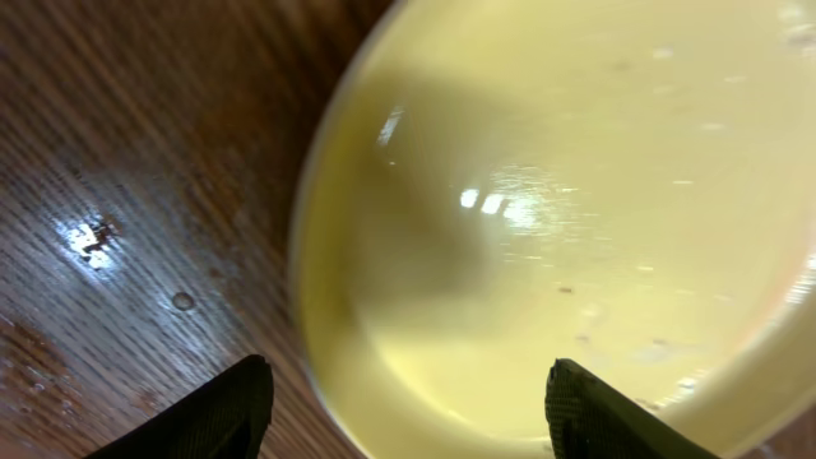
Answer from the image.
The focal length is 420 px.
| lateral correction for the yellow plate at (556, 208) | 4.4 centimeters right |
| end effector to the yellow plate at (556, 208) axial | 4.1 centimeters |
